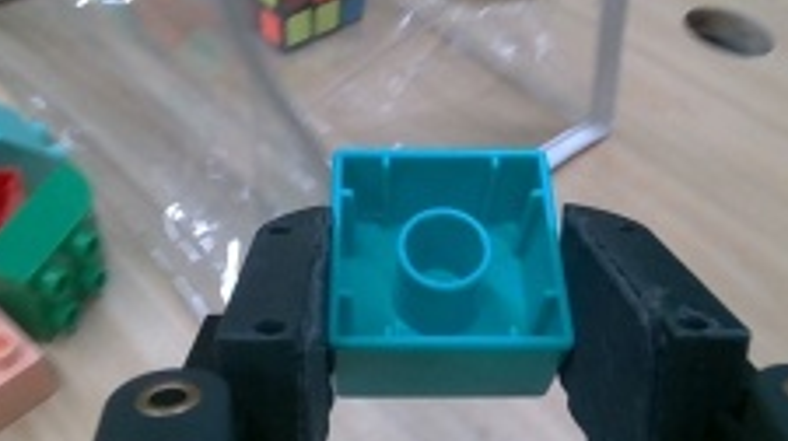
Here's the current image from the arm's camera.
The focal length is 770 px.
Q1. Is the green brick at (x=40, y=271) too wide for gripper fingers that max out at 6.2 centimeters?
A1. No.

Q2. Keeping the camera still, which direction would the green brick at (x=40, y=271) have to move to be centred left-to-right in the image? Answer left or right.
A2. Right.

